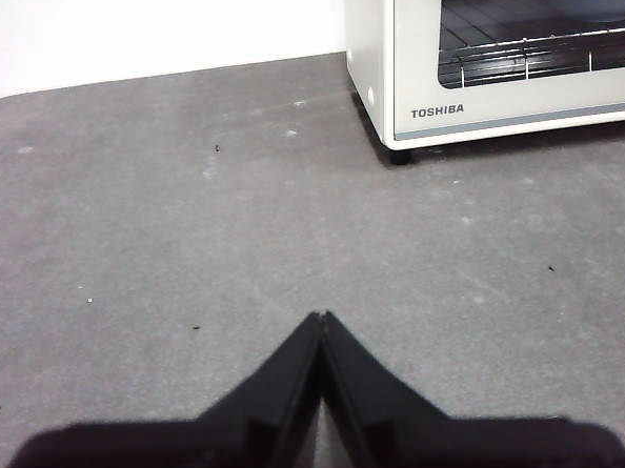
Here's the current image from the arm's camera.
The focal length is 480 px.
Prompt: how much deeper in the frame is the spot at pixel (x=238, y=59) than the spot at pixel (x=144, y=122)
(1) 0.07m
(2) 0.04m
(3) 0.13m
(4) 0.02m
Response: 3

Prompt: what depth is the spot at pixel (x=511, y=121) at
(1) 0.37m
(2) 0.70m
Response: 1

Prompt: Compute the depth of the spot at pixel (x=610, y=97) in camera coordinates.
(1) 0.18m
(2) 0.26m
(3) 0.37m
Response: 3

